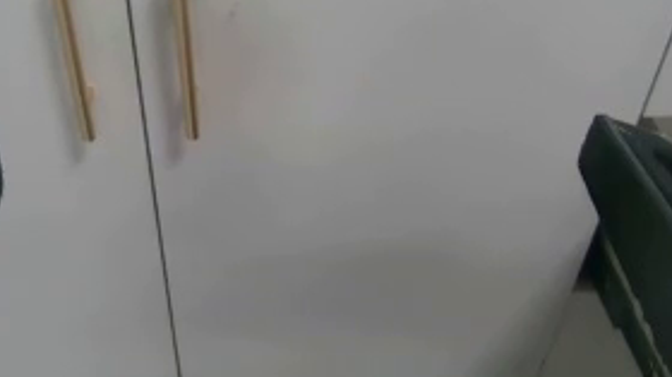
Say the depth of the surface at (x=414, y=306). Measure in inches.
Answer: ~31 in
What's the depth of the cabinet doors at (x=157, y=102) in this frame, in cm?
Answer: ~58 cm
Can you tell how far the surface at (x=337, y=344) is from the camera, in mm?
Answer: ~822 mm
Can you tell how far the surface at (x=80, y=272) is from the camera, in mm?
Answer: ~697 mm
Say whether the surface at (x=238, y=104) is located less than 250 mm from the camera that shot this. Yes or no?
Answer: no
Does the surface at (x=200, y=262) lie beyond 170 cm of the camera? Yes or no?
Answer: no
